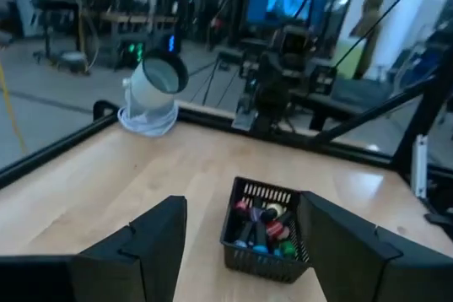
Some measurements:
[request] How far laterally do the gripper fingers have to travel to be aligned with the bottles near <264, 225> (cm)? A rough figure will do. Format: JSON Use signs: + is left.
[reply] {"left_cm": -6}
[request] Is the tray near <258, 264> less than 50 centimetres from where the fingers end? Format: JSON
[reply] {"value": true}
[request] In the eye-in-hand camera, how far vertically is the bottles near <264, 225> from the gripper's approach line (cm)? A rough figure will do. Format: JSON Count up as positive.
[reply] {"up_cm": -17}
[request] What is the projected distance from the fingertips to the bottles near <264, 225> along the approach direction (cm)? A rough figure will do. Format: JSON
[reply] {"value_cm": 23}
